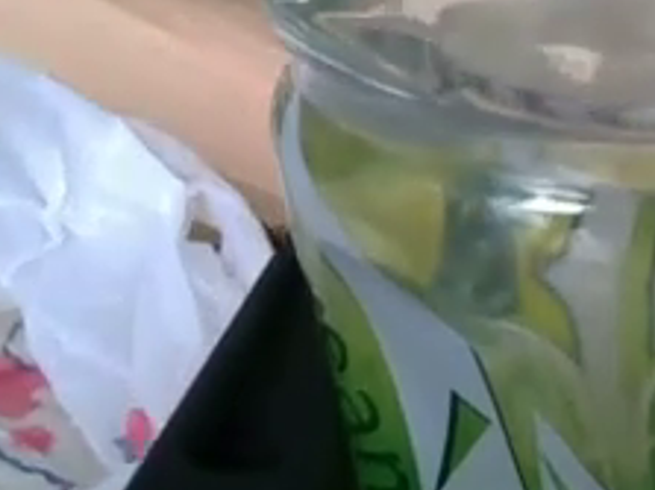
**Question:** Is the surface at (157,151) or is the surface at (163,36) the farther one from the camera? Reply in plain English.
**Answer:** The surface at (163,36) is the more distant one.

**Question:** Is it more than 800 mm from the camera to the surface at (42,145)?
**Answer:** no

**Question:** What's the distance to the surface at (60,450) from the camera position (millimetres)? Reply in plain English.
**Answer:** It's 401 mm away.

**Question:** If you stretched a string from the surface at (60,450) straight to the surface at (163,36), how long would it be (millimetres)? Reply in plain English.
**Answer:** roughly 283 mm

**Question:** Let me know the depth of the surface at (95,124). Use millimetres. Reply in plain English.
**Answer:** Roughly 458 mm from the viewpoint.

**Question:** How far off is the surface at (95,124) from the surface at (157,151) (millimetres)? Reply in plain English.
**Answer:** I get 29 mm.

